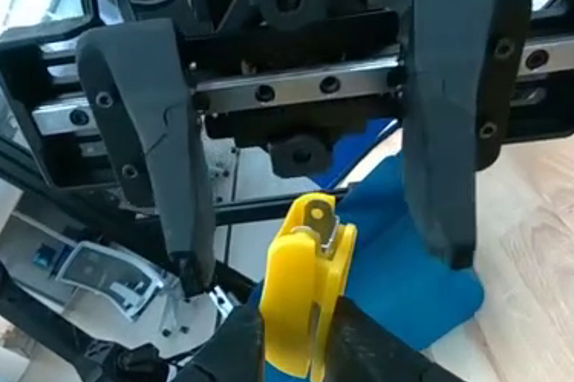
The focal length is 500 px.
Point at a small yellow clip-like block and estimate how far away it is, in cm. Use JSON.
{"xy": [309, 252], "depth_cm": 9.2}
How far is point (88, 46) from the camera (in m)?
0.14
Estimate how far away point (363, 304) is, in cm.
51.7
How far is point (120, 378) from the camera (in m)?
0.71
